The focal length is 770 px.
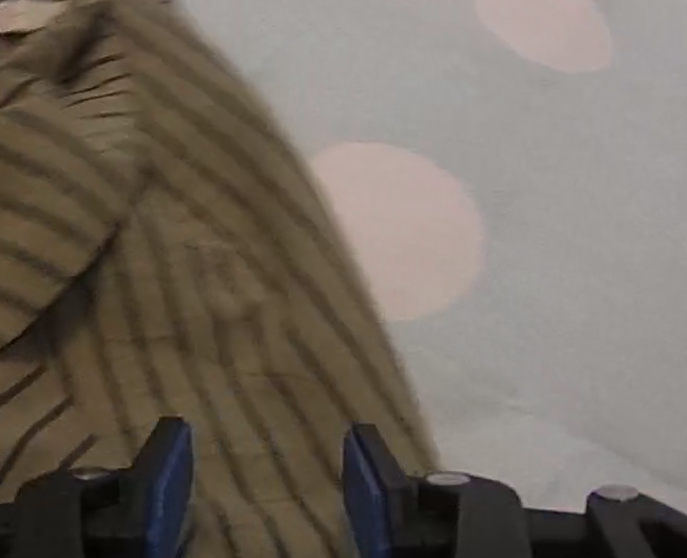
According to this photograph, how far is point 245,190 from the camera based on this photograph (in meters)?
0.243

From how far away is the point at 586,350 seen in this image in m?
0.251

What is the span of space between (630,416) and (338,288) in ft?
0.349

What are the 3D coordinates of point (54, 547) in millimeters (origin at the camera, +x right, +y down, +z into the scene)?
(-30, 28, 74)

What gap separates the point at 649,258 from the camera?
0.898ft

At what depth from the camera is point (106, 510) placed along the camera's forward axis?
0.301 feet

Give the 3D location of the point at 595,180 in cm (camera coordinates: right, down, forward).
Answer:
(9.8, -3.7, 28.8)

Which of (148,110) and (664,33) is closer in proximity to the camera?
(148,110)

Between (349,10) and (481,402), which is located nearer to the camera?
(481,402)

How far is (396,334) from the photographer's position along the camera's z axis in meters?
0.245

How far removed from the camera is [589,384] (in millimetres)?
246

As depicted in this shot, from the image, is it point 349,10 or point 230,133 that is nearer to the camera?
point 230,133

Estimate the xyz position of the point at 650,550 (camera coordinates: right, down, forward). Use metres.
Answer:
(0.034, 0.029, 0.076)

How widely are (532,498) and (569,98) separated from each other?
0.168 metres

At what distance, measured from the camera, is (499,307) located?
0.255 meters

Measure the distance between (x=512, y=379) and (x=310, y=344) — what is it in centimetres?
6.9

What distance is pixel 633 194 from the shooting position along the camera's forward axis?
28.8cm

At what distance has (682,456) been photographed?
0.237 metres

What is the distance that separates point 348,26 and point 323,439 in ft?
0.594

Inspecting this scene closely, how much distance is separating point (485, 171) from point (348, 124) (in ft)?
0.176

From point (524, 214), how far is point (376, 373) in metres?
0.095
